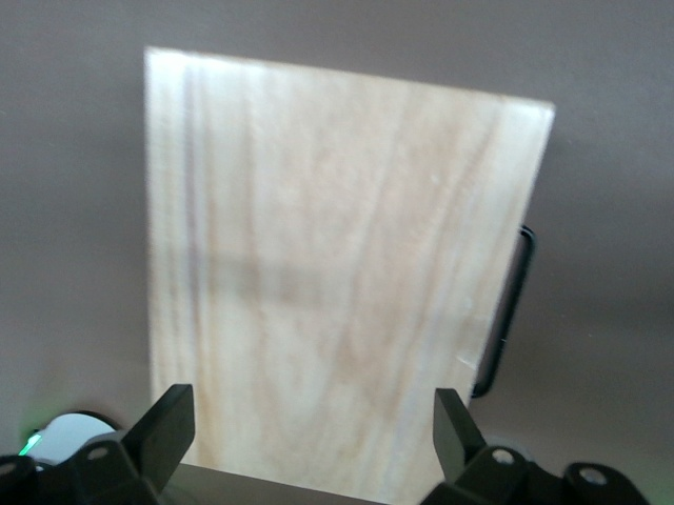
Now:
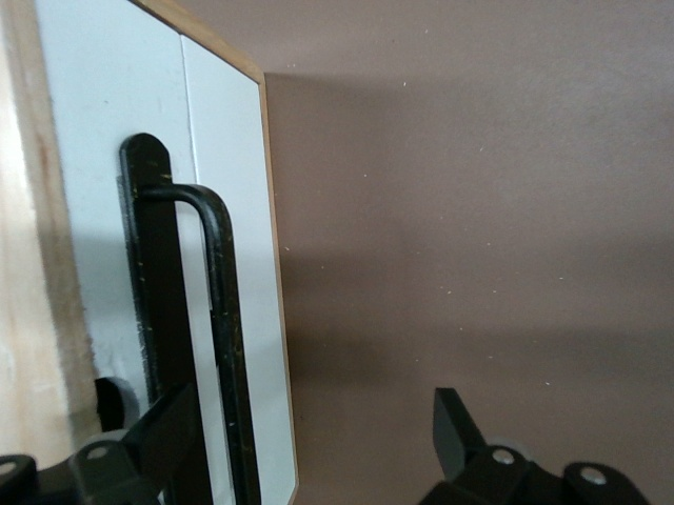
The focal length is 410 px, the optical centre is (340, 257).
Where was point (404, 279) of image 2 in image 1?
[527, 263]
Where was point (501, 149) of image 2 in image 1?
[613, 199]
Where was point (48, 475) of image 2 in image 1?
on the gripper
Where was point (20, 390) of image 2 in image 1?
[477, 321]
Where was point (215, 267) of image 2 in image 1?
[530, 271]
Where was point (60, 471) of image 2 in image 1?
on the gripper
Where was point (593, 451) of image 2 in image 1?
[601, 377]
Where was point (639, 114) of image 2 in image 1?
out of view
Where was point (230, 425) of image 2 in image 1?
[504, 342]
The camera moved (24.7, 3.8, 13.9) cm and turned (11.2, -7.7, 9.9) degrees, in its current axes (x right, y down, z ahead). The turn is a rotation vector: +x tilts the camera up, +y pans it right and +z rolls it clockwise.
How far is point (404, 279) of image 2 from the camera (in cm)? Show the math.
Match in image 1: (527, 263)
Lens distortion: small
With the camera's turn undone = (527, 263) rotated by (-11.2, 7.7, -9.9) degrees = (607, 307)
Parallax in x = 607 - 404 = 203 px
Pixels from centre = 607 - 340 = 267 px
Depth = (focal length × move right - pixels from centre × move ahead) / parallax = (410 × 24.7 - 267 × 13.9) / 203 = (10127 - 3711.3) / 203 = 6415.7 / 203 = 31.6 cm
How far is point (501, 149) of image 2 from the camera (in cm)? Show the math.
Match in image 1: (613, 199)
Lens distortion: small
With the camera's turn undone = (613, 199) rotated by (-11.2, 7.7, -9.9) degrees = (685, 223)
Parallax in x = 685 - 501 = 184 px
Pixels from centre = 685 - 340 = 345 px
Depth = (focal length × move right - pixels from centre × move ahead) / parallax = (410 × 24.7 - 345 × 13.9) / 184 = (10127 - 4795.5) / 184 = 5331.5 / 184 = 29.0 cm
